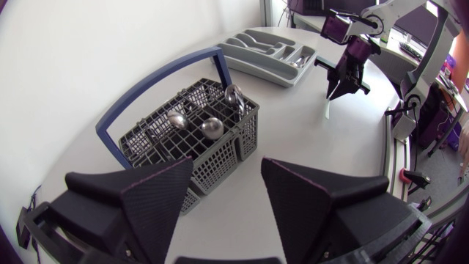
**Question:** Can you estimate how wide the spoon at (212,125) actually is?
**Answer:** 2.7cm

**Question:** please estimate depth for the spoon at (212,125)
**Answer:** 20.4cm

